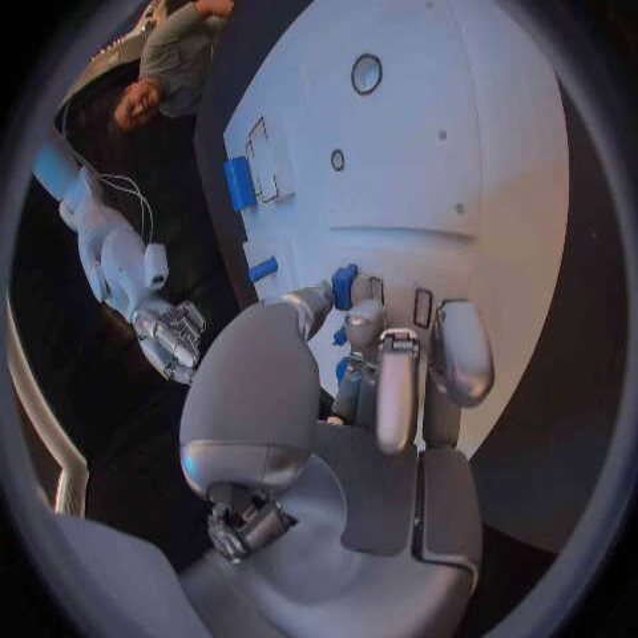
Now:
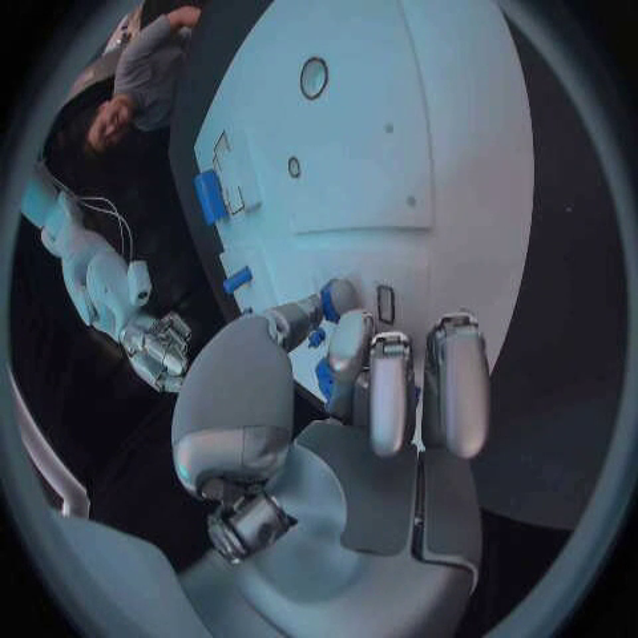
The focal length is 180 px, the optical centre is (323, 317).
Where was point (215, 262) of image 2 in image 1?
[237, 250]
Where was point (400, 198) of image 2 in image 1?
[448, 205]
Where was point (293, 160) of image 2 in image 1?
[337, 153]
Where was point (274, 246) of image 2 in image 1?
[306, 239]
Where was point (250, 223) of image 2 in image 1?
[281, 213]
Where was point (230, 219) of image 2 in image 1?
[259, 208]
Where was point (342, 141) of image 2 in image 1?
[392, 140]
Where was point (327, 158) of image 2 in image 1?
[375, 155]
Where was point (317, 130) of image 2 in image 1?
[365, 126]
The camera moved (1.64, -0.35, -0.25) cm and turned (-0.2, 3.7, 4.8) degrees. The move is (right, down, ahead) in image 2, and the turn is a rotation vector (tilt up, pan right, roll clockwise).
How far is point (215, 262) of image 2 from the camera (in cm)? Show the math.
Same point in image 1: (237, 250)
Lens distortion: too large to triangulate
Estimated depth: about 35.4 cm
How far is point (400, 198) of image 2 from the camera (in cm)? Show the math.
Same point in image 1: (448, 205)
Lens distortion: too large to triangulate
Estimated depth: about 8.0 cm
